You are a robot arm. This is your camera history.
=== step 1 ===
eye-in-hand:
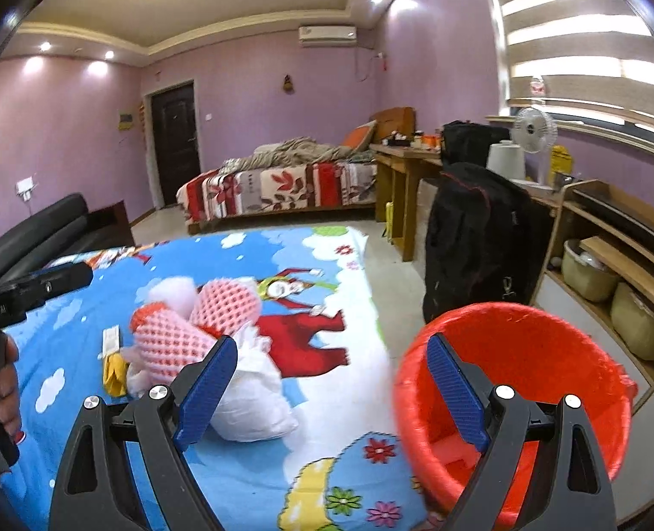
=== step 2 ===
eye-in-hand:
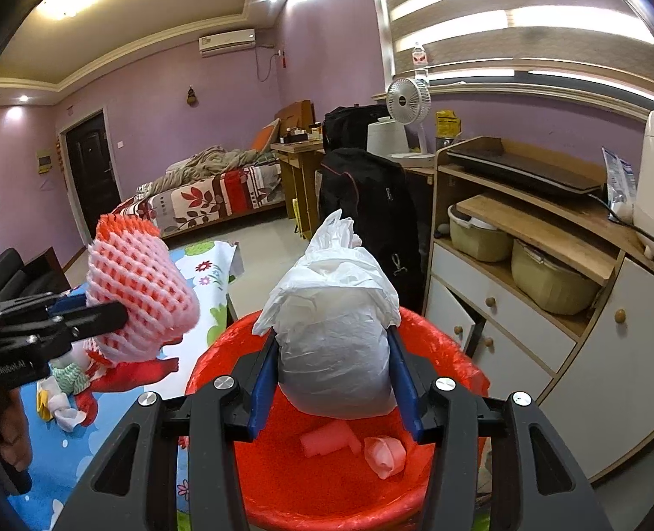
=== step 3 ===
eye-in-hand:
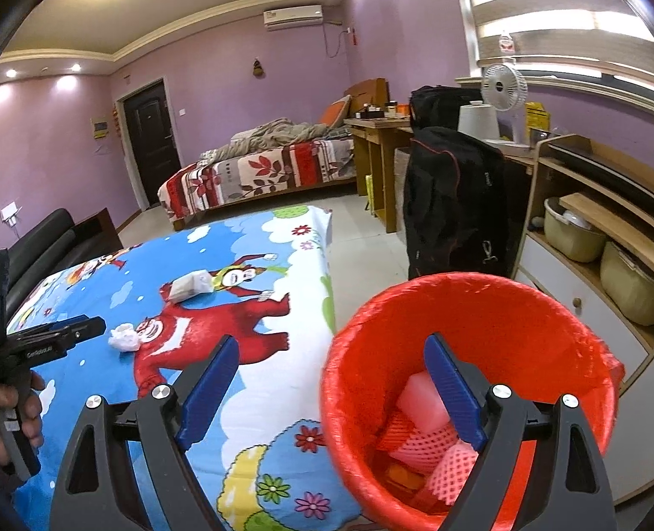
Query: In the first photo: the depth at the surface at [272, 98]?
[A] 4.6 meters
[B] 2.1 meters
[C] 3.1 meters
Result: C
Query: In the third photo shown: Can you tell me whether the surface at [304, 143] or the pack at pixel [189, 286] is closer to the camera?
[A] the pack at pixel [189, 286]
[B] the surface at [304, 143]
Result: A
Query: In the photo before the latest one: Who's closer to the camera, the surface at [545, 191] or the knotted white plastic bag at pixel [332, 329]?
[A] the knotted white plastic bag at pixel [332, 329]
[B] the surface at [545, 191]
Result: A
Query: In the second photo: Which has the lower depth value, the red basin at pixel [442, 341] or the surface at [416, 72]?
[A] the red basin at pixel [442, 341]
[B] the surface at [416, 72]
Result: A
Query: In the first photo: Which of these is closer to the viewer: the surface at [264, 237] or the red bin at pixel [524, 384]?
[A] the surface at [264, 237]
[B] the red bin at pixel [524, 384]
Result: B
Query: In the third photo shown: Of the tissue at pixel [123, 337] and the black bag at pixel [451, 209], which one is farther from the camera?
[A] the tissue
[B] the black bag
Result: B
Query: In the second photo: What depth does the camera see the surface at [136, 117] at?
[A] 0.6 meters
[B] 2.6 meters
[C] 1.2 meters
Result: B
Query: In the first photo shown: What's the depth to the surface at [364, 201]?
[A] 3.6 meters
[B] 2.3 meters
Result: B
